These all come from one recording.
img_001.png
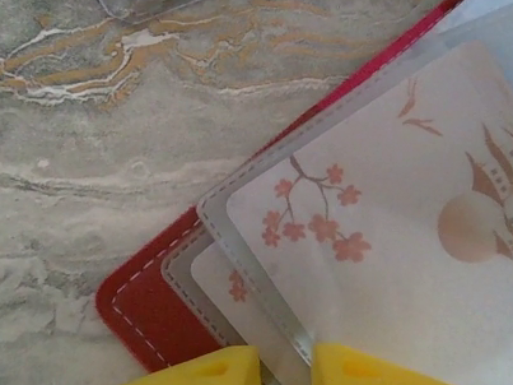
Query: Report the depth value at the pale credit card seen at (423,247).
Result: ~0.095 m
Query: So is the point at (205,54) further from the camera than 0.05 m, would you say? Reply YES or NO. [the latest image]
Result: YES
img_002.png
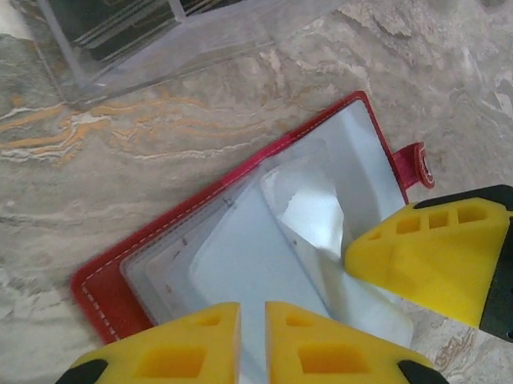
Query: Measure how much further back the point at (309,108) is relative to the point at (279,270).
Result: ~0.032 m
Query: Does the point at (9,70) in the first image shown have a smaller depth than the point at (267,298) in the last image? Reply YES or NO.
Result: YES
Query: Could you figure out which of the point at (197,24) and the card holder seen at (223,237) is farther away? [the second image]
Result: the card holder seen at (223,237)
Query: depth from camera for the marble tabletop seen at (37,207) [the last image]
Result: ~0.104 m
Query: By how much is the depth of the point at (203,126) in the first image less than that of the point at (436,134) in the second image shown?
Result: 0.141 m
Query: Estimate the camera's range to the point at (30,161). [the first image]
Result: ~0.092 m
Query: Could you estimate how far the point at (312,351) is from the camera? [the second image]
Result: ~0.071 m
